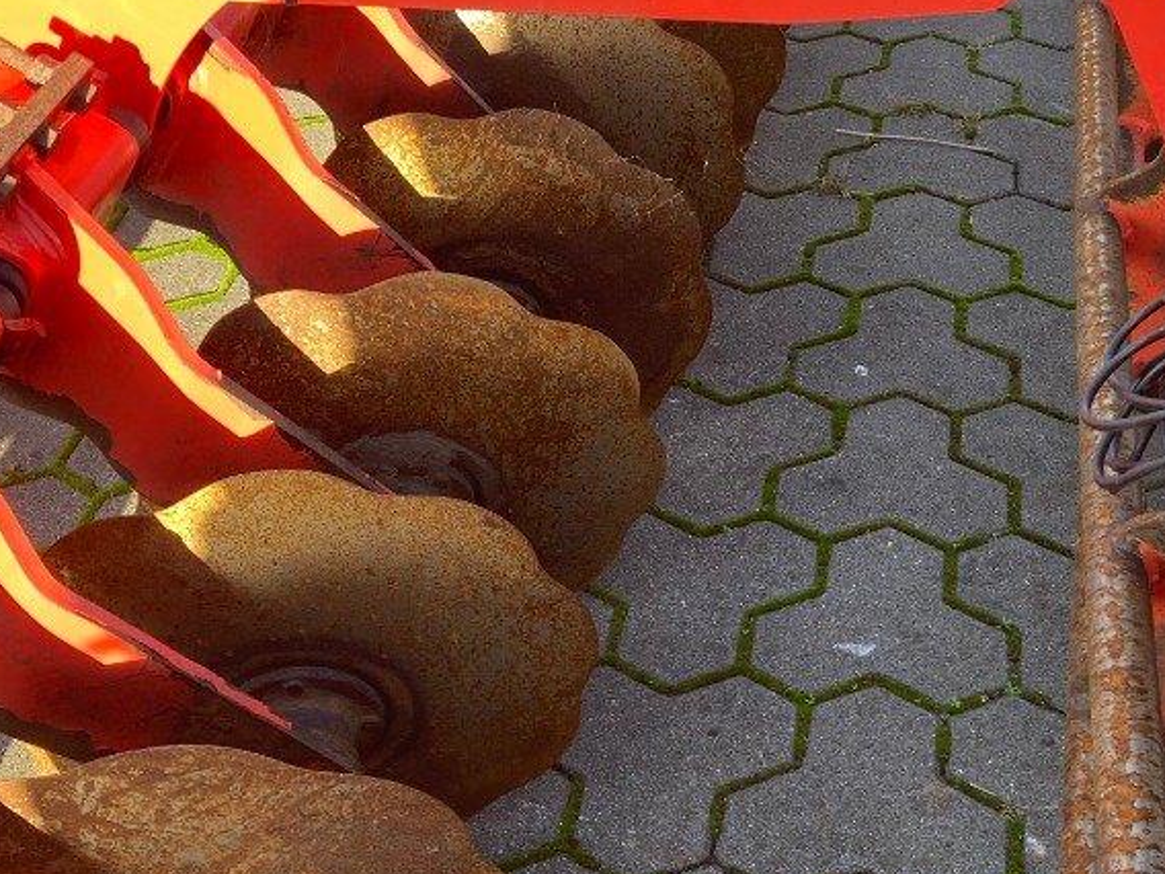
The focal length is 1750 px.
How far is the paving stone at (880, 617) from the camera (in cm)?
266.6
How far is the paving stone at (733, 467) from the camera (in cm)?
300.6
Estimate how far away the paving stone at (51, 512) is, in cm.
293.0
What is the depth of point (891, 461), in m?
2.922
